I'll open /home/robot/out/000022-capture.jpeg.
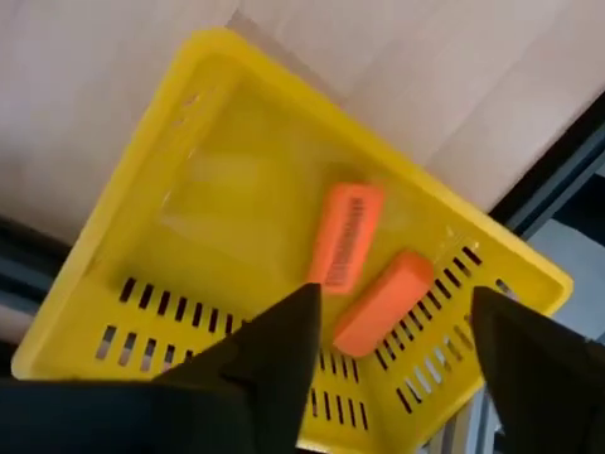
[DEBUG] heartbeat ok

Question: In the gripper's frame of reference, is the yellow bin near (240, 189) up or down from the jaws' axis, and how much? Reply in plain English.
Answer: 0.6 inches up in the wrist view.

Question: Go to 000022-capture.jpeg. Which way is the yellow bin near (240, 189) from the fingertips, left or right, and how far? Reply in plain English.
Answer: Best guess: 2.3 inches to the left.

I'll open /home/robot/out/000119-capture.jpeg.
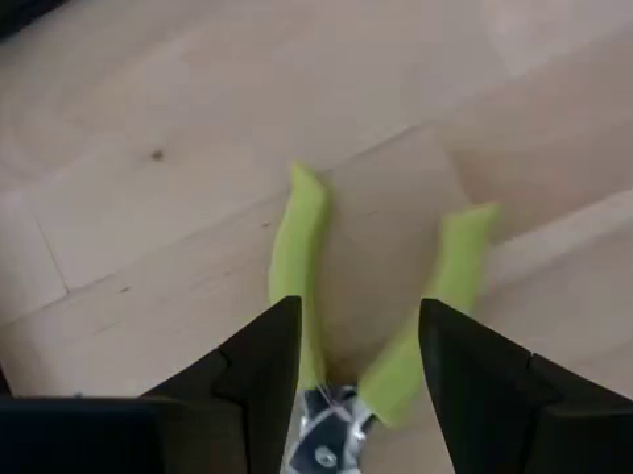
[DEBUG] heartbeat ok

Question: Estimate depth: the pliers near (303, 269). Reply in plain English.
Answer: The camera is 5.7 inches from the pliers near (303, 269).

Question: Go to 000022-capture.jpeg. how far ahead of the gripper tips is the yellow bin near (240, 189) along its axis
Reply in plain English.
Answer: I'd say 2.5 inches.

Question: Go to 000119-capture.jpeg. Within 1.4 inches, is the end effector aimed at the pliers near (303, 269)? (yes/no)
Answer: yes

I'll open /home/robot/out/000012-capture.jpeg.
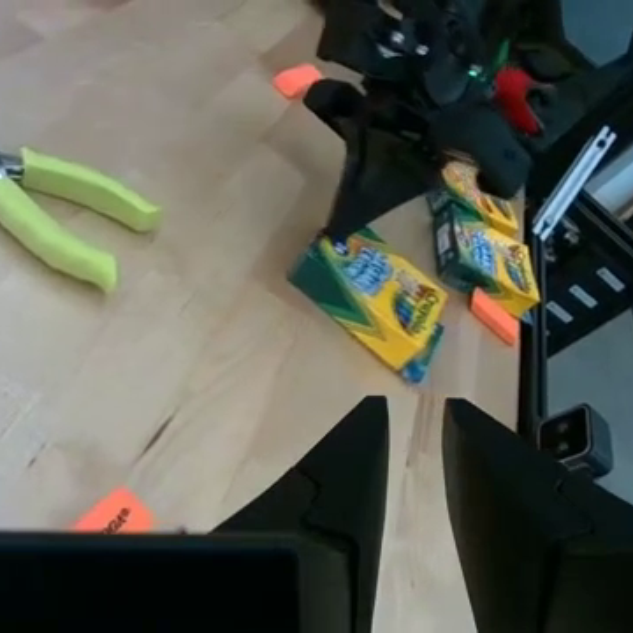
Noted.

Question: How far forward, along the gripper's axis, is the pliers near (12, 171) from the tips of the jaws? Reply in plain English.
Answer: It's 7.6 inches.

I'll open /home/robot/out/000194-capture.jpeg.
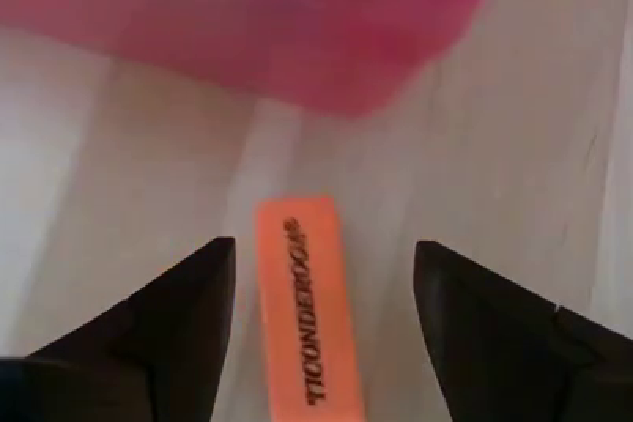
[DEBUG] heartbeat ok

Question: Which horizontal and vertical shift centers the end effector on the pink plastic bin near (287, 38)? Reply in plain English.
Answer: Jog 0.3 inches to the left and 1.8 inches up.

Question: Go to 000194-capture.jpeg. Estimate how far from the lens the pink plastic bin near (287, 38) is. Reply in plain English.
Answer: Estimated at 3.9 inches.

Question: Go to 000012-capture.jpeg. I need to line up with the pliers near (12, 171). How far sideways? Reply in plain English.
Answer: I'd say 7.2 inches to the left.

